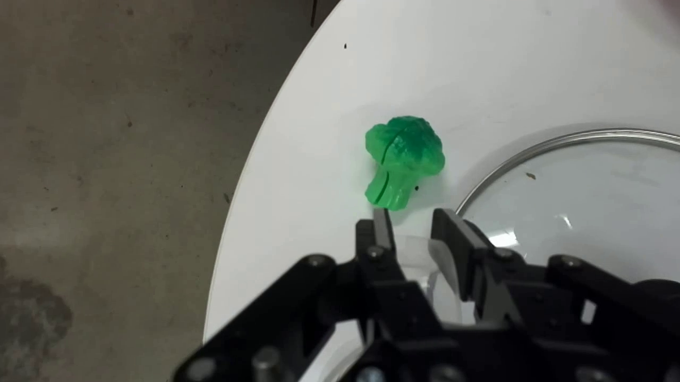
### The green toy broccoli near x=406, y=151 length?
2.3 inches

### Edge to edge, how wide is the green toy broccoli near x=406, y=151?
1.6 inches

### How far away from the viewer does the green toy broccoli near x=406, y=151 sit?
9.2 inches

